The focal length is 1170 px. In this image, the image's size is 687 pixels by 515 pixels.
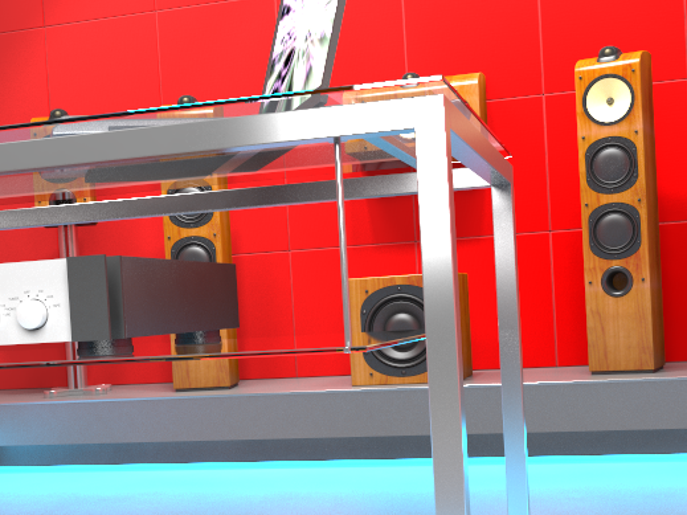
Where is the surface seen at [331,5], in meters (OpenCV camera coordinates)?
(-0.01, -0.26, 1.24)

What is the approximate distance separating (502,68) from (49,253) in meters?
1.98

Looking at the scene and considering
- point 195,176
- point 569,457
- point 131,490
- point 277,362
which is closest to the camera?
point 195,176

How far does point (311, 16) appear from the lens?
1332 millimetres

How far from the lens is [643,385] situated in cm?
353

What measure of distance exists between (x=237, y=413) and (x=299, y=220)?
1.04 m

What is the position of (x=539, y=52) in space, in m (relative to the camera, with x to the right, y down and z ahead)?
(0.71, -0.74, 4.42)

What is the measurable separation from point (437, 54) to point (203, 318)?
11.1 ft

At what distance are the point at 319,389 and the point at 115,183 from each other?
7.99ft

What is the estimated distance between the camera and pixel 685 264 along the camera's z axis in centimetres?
428

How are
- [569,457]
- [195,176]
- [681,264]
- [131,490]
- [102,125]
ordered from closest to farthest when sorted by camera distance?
[102,125] → [195,176] → [131,490] → [569,457] → [681,264]

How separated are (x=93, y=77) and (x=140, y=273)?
389 cm

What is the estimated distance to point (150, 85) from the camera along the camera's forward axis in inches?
188

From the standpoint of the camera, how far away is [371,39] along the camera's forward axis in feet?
15.0

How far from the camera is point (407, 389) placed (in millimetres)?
3698

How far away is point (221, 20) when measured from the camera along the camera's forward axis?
472 centimetres

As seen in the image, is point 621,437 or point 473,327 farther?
point 473,327

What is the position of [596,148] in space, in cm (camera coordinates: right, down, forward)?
(80, -34, 385)

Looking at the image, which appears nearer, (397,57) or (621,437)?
(621,437)

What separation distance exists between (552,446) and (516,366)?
244cm

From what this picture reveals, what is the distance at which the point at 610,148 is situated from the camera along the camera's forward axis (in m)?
3.83

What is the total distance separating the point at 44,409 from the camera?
3.99m

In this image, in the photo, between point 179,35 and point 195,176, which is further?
point 179,35
